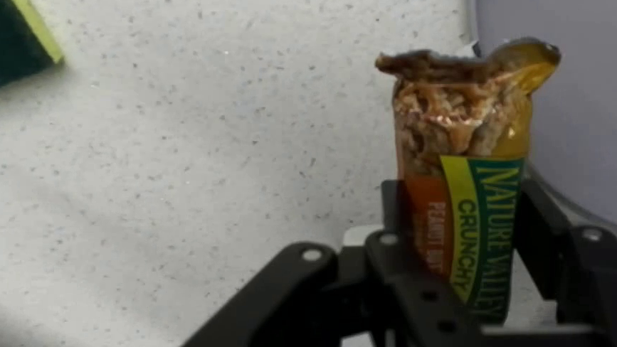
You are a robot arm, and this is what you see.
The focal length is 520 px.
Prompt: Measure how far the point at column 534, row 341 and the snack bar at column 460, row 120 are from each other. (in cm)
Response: 6.5 centimeters

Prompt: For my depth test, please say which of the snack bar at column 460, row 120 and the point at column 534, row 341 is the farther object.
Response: It would be the snack bar at column 460, row 120.

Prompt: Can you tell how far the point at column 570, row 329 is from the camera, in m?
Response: Estimated at 0.096 meters.

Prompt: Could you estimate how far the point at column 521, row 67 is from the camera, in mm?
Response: About 135 millimeters from the camera.

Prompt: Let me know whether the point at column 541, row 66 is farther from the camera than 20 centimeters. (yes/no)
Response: no

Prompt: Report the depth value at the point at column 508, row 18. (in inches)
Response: About 8.3 inches from the camera.

